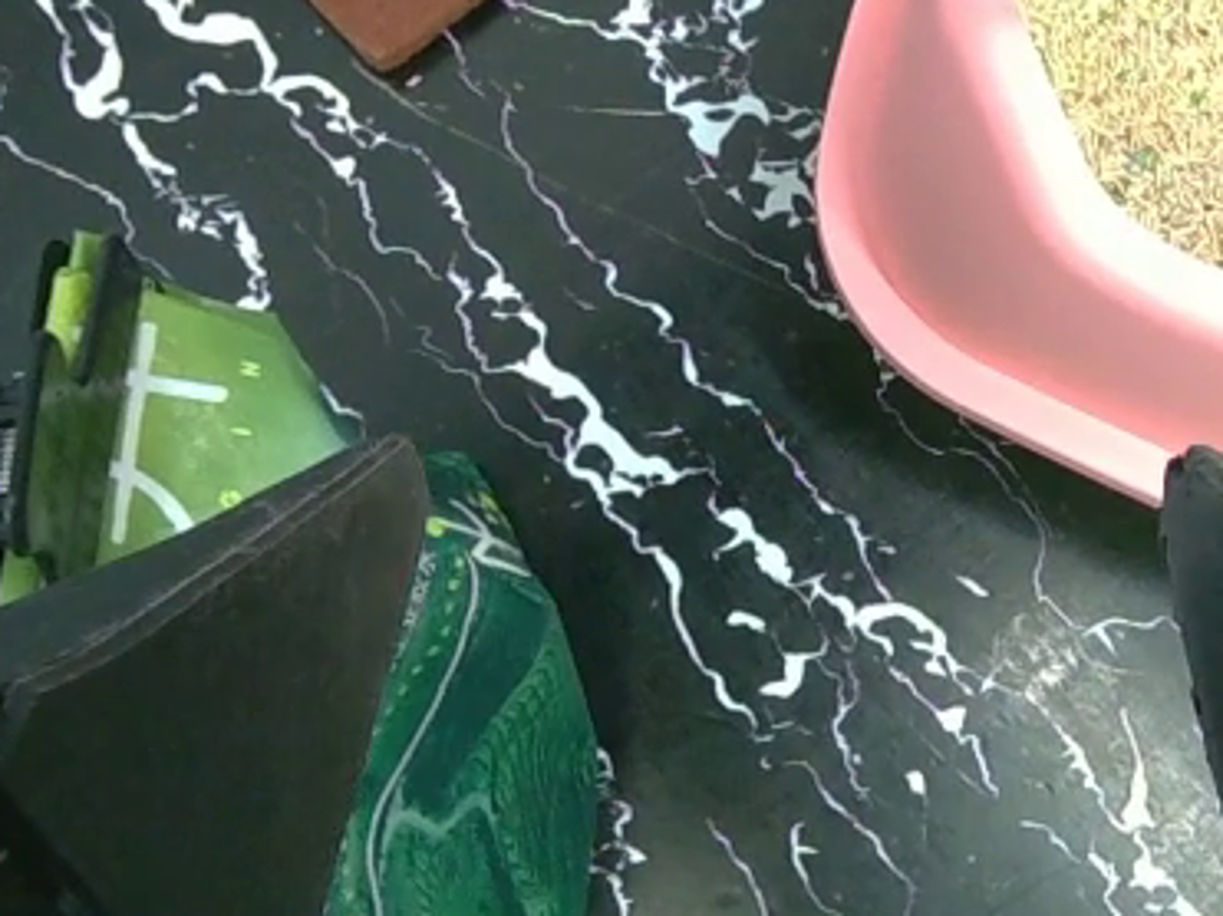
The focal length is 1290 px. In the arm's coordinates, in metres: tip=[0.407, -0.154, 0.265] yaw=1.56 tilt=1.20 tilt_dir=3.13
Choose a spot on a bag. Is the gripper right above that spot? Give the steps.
Bag: at (449, 831)
Going straight down, the gripper lands at: (787, 647)
Offset right in the picture ≈ -0.075 m
Offset up in the picture ≈ -0.049 m
Picture right, in the arm's axes = (cos(yaw), sin(yaw)) = (cos(1.56), sin(1.56)) = (0.011, 1.000)
Picture up, in the arm's axes = (-sin(yaw), cos(yaw)) = (-1.000, 0.011)
Move = offset right × picture right + offset up × picture up = -0.075 × (0.011, 1.000) + (-0.049) × (-1.000, 0.011) = (0.048, -0.076) m
New position = tip + move = (0.407, -0.154) + (0.048, -0.076) = (0.455, -0.230) m
Distance to move = √(0.048² + (-0.076)²) = 0.090 m
Lined up (within 0.02 m)? 0.090 ≥ 0.02, so no
